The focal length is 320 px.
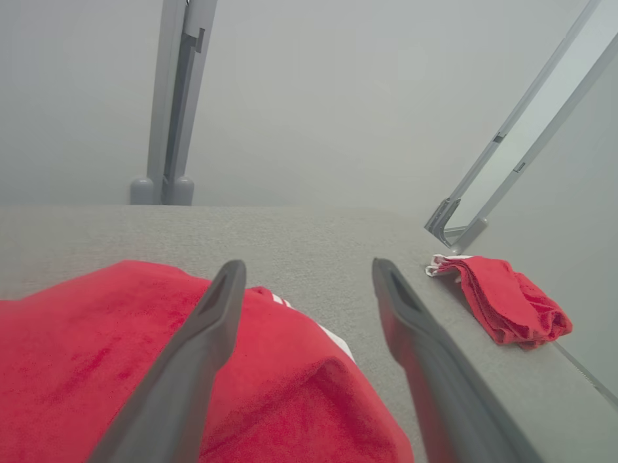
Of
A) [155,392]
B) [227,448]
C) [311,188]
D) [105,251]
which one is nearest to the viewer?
[155,392]

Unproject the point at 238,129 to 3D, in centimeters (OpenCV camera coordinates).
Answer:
(-13.5, -19.6, 62.6)

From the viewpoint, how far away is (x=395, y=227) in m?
0.529

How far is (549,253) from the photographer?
90.3cm

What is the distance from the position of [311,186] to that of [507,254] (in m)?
0.676

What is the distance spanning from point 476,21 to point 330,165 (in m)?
0.466

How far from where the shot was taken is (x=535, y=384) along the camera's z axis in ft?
1.034

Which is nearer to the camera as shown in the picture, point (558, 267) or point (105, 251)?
point (105, 251)

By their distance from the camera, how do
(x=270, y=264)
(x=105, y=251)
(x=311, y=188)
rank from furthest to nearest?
(x=311, y=188)
(x=270, y=264)
(x=105, y=251)

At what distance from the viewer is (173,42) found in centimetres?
48.4

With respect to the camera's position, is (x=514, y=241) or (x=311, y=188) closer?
(x=311, y=188)

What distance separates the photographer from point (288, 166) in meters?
0.741

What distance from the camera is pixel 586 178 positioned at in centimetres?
84.2

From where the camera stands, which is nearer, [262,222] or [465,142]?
[262,222]

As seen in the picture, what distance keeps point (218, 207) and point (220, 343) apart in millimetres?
334

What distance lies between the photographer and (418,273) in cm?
42.2

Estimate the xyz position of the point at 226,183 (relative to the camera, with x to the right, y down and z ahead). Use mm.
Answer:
(-176, -101, 691)

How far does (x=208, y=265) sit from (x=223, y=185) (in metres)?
0.427

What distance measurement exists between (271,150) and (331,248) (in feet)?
1.217

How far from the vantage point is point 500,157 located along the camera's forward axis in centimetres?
105.1

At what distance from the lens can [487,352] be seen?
1.106ft

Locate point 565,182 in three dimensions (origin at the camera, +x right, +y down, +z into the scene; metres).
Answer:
(0.724, -0.140, 0.880)

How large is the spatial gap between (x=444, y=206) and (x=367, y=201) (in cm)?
38.1
